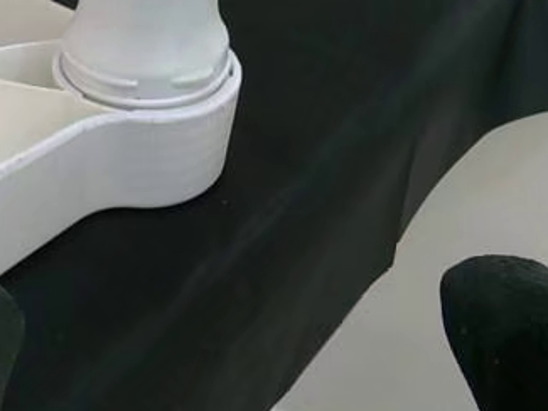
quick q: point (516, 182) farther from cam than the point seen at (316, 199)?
yes
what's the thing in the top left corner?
a white plastic part with a rounded end
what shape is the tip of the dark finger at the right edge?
rounded
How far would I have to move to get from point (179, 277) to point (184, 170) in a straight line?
3.2 cm
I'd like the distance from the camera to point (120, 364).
17.5 cm
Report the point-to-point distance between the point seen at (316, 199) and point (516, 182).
34.0 cm
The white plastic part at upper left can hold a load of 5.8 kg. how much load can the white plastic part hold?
5.8 kg
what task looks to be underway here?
unclear, maybe approaching the white plastic part
